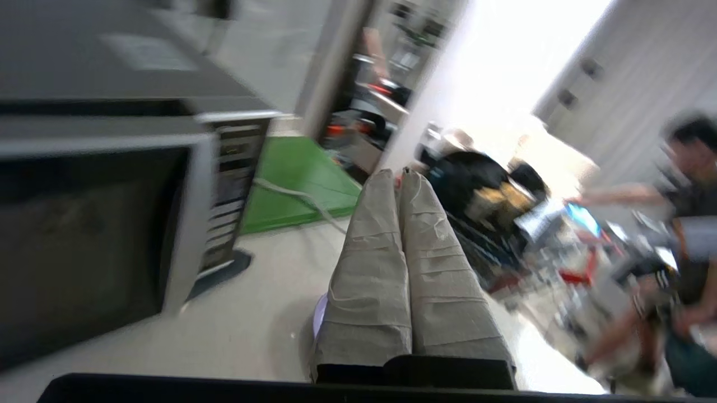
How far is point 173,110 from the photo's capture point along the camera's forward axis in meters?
0.355

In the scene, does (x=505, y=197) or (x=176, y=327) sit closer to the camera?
(x=176, y=327)

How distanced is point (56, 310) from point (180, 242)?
4.59 inches

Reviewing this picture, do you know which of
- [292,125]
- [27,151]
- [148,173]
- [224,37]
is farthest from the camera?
[292,125]

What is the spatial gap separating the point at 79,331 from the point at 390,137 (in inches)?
58.70

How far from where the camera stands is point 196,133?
1.096 feet

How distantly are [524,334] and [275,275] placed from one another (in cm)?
53.0

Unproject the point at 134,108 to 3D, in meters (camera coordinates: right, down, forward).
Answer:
(-0.211, -0.090, 0.337)

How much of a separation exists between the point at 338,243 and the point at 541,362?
18.40 inches

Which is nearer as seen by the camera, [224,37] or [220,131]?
[220,131]

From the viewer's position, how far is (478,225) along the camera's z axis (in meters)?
1.191

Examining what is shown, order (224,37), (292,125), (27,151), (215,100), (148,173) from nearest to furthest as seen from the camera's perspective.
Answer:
(27,151), (148,173), (215,100), (224,37), (292,125)

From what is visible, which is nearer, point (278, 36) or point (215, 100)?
point (215, 100)

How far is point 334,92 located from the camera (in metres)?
1.023

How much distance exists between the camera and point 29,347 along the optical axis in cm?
33.5

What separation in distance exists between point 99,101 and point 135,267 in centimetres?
16.3

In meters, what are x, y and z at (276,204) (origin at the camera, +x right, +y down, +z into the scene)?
(-0.169, 0.002, 0.736)

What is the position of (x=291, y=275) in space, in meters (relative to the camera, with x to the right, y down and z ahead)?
(-0.120, 0.126, 0.632)

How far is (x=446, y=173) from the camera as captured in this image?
1287 mm

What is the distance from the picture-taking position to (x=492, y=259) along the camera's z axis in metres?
1.165

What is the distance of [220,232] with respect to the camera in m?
0.454

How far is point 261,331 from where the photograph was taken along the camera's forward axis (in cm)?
52.7

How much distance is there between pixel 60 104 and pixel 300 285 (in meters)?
0.422
